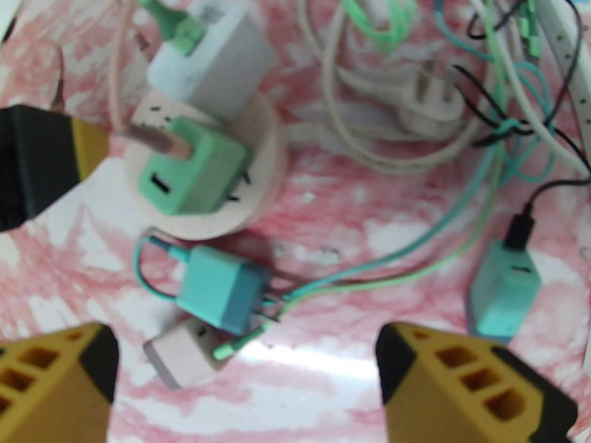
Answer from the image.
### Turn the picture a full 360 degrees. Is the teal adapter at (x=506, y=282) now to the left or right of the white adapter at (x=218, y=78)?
Right

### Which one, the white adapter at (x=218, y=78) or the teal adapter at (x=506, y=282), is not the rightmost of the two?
The white adapter

